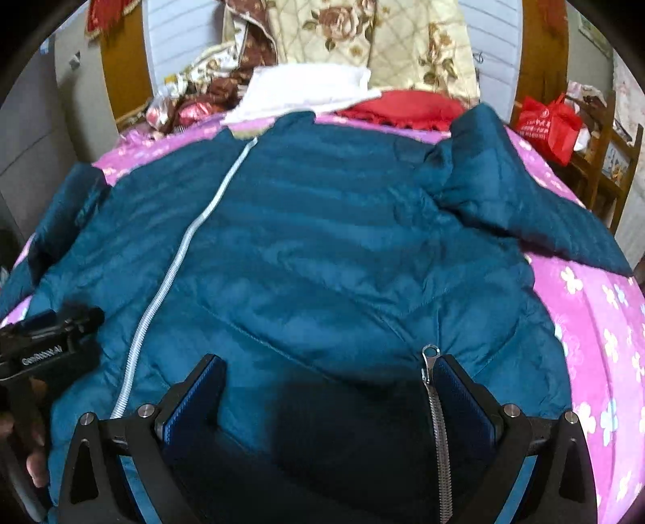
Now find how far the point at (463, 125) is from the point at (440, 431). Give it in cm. approx. 30.2 centimetres
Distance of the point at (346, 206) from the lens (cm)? approx. 20.5 centimetres
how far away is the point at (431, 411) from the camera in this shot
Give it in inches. approx. 3.9 inches
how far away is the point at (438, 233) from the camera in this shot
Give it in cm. approx. 18.2 centimetres
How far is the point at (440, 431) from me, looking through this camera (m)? approx. 0.088 metres
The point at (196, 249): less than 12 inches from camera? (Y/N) Y
